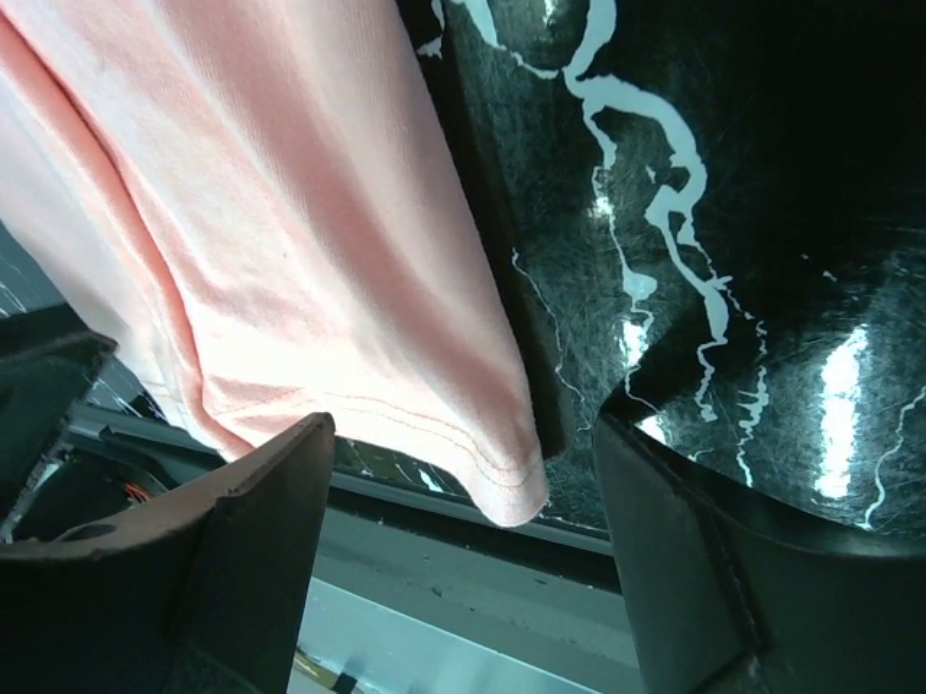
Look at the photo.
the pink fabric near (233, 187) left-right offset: Left: 55 millimetres
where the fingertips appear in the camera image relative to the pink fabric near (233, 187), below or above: Below
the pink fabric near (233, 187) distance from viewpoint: 138 millimetres
